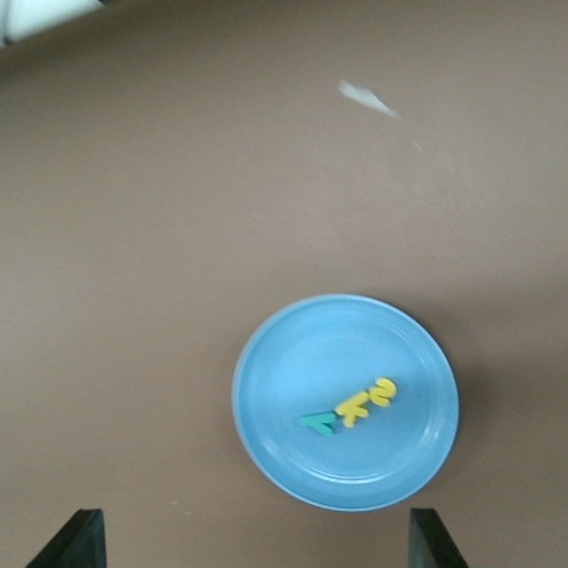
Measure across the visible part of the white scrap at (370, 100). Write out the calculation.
True size: about 5.5 cm
Endpoints: (338, 84), (396, 113)
Apparent size = sqrt((396 - 338)^2 + (113 - 84)^2) = 65 px
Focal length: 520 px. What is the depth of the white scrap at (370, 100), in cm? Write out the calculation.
Distance from the camera = focal length * true size / apparent size = 520 * 5.5 / 65 = 44.0 cm
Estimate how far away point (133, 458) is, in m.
0.53
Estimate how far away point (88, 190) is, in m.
0.49
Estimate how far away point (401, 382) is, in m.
0.45
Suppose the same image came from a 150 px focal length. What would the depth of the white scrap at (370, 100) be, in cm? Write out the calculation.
Distance from the camera = focal length * true size / apparent size = 150 * 5.5 / 65 = 12.7 cm
